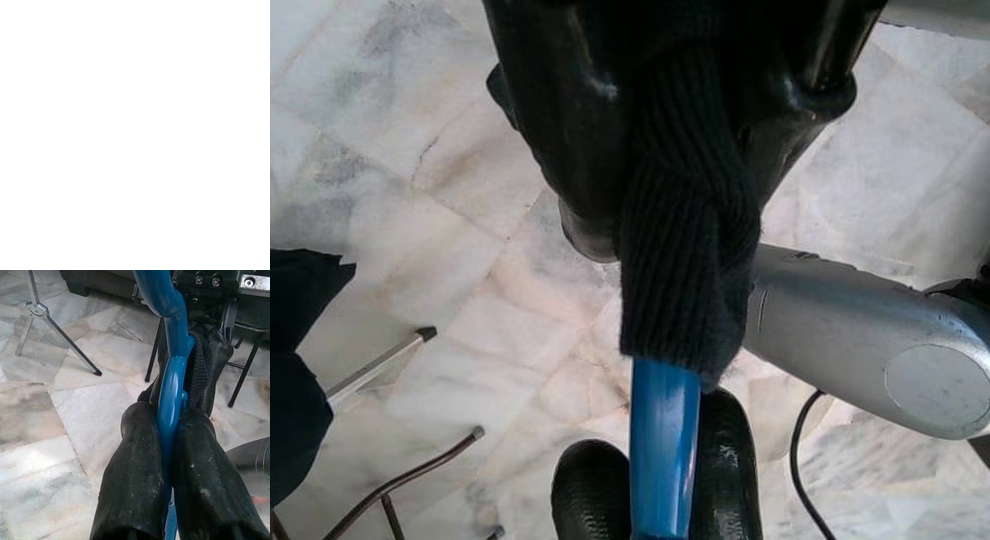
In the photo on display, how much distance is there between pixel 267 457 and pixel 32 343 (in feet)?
3.96

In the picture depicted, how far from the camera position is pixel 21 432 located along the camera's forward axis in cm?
92.8

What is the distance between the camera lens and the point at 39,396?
1026 mm

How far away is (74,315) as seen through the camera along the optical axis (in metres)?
1.35

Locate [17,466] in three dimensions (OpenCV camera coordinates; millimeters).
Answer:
(-439, 230, 855)

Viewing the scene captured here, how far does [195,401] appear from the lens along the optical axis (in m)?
0.12

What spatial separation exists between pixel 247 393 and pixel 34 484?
40.85 inches

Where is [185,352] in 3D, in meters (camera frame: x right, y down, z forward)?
(0.019, -0.020, 0.084)

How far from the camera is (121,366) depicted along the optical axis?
1.15 m

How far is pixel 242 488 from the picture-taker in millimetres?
59

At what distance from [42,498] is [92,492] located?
17.1cm

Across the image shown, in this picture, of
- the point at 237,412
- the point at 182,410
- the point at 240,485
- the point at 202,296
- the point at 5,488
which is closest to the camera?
the point at 240,485

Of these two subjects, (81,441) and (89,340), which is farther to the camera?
(89,340)

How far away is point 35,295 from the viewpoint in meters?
0.85

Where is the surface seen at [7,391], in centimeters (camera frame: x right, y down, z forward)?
(-57.0, -5.9, 103.2)

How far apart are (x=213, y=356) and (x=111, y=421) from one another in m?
0.87

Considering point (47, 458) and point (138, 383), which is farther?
point (138, 383)

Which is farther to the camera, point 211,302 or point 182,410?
point 211,302

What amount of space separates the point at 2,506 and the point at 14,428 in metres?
0.29

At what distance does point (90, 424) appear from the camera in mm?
966

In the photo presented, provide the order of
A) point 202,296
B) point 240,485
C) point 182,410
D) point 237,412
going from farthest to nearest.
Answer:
point 237,412, point 202,296, point 182,410, point 240,485

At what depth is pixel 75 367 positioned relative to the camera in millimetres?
1132

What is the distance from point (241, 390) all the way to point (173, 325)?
1175 mm
